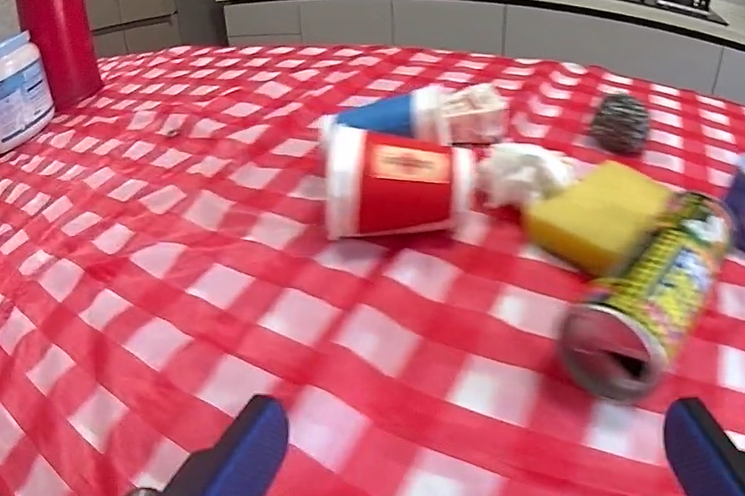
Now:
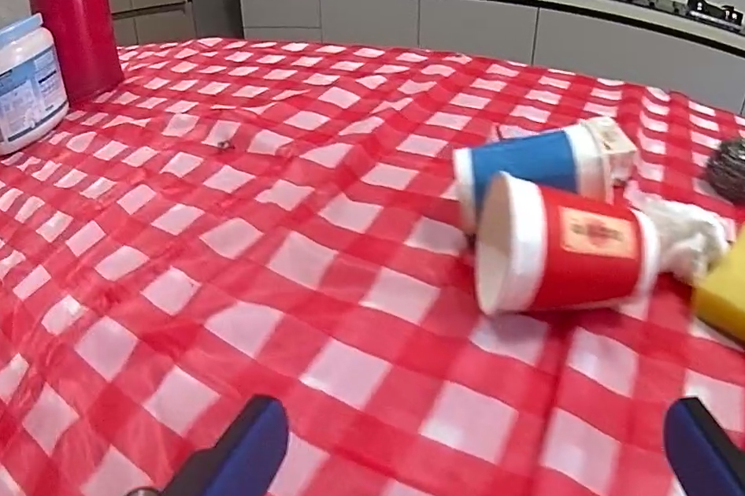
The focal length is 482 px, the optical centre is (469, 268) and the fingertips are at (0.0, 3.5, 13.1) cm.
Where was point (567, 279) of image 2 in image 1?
[382, 202]
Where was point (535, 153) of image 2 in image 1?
[383, 110]
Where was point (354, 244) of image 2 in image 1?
[250, 197]
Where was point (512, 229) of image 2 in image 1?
[329, 162]
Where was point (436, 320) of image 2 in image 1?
[295, 247]
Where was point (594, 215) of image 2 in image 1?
[411, 150]
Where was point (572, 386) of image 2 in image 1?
[384, 290]
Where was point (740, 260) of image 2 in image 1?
[583, 192]
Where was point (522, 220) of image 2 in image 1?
[338, 154]
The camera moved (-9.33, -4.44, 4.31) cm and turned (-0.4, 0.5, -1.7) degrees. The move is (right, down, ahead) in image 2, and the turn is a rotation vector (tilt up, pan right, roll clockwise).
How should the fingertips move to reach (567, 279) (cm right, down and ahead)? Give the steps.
Same point in image 1: (382, 202)
Lens distortion: small
With the camera's turn undone = (382, 202) rotated by (0.4, -0.5, 1.7) degrees = (380, 196)
Disparity in x = 380 - 567 = -187 px
Pixels from centre = 380 - 469 = -89 px
Depth = (focal length * move right - pixels from centre * move ahead) / disparity = (482 * (-9.33) - (-89) * 4.31) / (-187) = (-4497.06 - (-383.59)) / (-187) = -4113.47 / (-187) = 22.0 cm
Right of the camera = (x - centre x) * depth / focal length = (567 - 469) * 22.0 / 482 = 4.5 cm
Down from the camera = (y - centre y) * depth / focal length = (279 - 268) * 22.0 / 482 = 0.5 cm
Offset = (right, down, depth) - fingertips = (4.5, 0.5, 22.0) - (0.0, 3.5, 13.1) = (4.5, -3.0, 8.9) cm
Would the fingertips close on that exact spot? no
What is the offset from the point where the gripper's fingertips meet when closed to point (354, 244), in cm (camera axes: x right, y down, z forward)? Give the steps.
Same point in image 1: (250, 197)
Lens distortion: too large to triangulate
Estimated depth ~ 27.9 cm
Right of the camera = (x - centre x) * depth / focal length = (354 - 469) * 27.9 / 482 = -6.7 cm
Down from the camera = (y - centre y) * depth / focal length = (244 - 268) * 27.9 / 482 = -1.4 cm
Offset = (right, down, depth) - fingertips = (-6.7, -1.4, 27.9) - (0.0, 3.5, 13.1) = (-6.7, -4.9, 14.8) cm
Would the fingertips close on that exact spot? no
